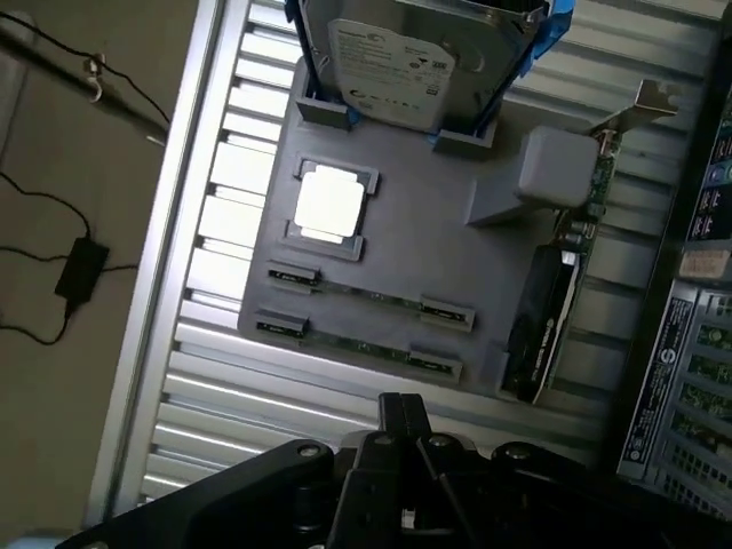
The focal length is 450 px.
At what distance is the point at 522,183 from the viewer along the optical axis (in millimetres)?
184

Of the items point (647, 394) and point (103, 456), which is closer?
point (647, 394)

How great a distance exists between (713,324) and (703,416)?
5.9cm

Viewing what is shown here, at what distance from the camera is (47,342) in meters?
1.228

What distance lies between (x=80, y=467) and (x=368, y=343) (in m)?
1.308

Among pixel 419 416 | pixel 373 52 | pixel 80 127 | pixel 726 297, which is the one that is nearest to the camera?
pixel 419 416

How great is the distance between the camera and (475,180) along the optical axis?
31.7 cm

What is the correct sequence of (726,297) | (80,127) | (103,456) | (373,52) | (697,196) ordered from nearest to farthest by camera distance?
1. (373,52)
2. (726,297)
3. (697,196)
4. (103,456)
5. (80,127)

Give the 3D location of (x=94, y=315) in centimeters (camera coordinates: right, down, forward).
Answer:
(-73.8, 9.6, 121.8)

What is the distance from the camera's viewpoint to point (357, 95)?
275mm

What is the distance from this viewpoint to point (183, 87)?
326mm

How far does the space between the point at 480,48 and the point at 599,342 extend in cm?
23.8

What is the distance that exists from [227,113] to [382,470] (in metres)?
0.304

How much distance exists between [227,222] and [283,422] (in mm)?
156

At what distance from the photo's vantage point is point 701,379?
28.5 centimetres

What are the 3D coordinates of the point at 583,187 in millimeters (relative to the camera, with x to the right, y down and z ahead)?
(88, -37, 180)

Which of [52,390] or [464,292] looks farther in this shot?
[52,390]

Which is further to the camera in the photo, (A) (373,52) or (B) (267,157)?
(B) (267,157)

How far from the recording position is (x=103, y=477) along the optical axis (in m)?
0.336

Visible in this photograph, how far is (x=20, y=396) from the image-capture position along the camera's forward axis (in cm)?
124.3

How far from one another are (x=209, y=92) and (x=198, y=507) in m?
0.320

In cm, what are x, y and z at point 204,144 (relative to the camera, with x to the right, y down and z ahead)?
(-11.8, -9.9, 32.8)

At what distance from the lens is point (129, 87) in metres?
1.187
